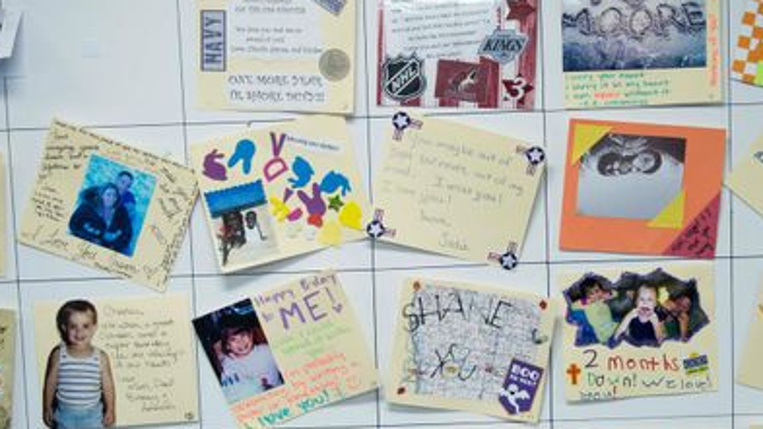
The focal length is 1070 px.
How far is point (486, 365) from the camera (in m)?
1.196
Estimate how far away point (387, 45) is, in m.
1.174
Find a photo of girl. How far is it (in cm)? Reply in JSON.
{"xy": [78, 375], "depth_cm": 119.9}
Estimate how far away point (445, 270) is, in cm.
119.2
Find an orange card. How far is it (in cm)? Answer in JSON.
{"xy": [641, 189], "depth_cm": 118.5}
